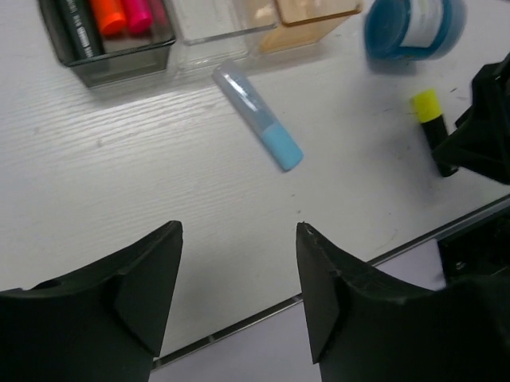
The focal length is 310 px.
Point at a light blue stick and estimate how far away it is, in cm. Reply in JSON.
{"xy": [256, 114], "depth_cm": 29.6}
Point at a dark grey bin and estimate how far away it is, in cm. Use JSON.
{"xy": [119, 62], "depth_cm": 22.5}
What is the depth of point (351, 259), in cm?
9.8
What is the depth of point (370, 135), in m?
0.348
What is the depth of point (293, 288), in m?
0.327
